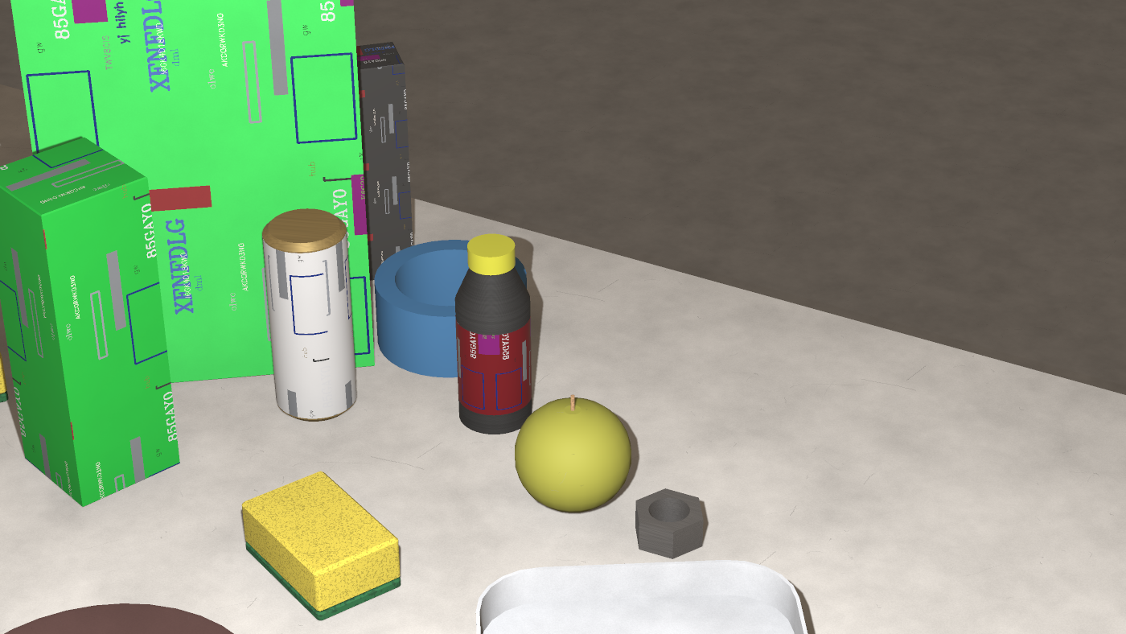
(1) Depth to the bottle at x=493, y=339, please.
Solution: Somewhere near 4.7 feet.
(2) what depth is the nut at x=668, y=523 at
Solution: 4.5 feet from the camera.
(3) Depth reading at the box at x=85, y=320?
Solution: 4.5 feet, roughly.
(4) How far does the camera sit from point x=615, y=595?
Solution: It's about 4.4 feet away.
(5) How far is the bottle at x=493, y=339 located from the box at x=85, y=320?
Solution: About 0.8 feet, straight-line.
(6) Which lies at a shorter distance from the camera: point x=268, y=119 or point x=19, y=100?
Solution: Pretty sure it's point x=268, y=119.
